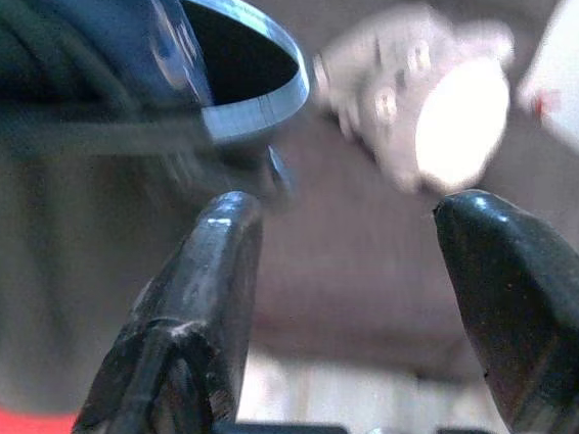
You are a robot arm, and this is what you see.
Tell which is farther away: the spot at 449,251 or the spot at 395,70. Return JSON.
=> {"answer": "spot at 395,70"}
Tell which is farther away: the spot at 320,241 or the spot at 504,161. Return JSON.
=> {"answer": "spot at 504,161"}
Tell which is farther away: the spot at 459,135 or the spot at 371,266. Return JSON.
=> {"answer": "spot at 459,135"}
